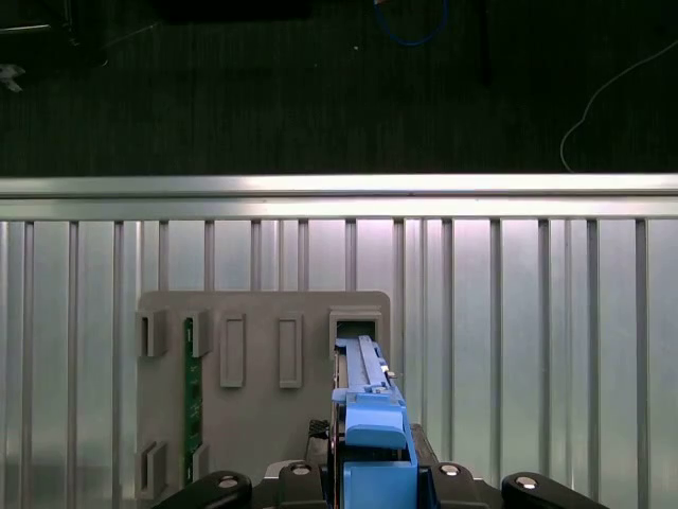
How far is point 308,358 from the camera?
1.104 feet

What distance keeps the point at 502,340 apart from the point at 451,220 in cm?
10.8

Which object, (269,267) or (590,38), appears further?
(590,38)

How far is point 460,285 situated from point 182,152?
1048 mm

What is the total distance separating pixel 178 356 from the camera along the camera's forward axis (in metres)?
0.343

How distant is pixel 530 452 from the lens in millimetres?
343

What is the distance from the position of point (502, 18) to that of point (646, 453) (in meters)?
1.190

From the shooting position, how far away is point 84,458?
0.352m

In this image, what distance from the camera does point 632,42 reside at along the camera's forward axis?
1159mm

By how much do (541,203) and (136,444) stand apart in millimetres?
395

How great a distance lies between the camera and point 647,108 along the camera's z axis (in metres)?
1.151

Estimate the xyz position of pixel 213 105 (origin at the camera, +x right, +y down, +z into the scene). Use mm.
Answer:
(-356, -435, 1178)

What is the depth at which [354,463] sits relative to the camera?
4.45 inches

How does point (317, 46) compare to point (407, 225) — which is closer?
point (407, 225)

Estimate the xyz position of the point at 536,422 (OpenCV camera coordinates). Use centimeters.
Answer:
(16.3, 13.4, 34.3)

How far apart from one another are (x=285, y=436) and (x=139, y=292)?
17.0cm

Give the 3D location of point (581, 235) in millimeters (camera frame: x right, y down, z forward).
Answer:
(200, -20, 345)

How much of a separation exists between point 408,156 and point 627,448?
3.059 ft

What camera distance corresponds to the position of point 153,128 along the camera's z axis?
1.184 meters

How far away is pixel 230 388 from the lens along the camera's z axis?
0.339 meters
